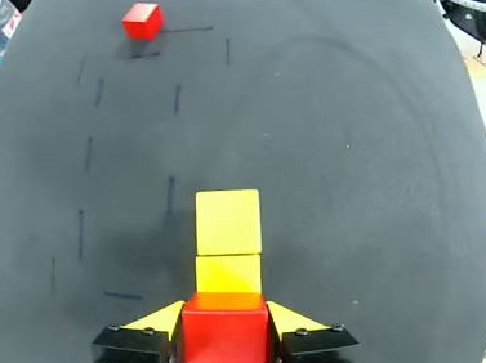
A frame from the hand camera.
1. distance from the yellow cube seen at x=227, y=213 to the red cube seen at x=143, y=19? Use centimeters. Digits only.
22
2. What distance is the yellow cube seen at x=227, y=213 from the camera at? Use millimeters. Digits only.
129
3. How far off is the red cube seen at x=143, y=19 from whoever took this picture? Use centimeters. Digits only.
22
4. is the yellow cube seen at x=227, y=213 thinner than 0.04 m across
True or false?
true
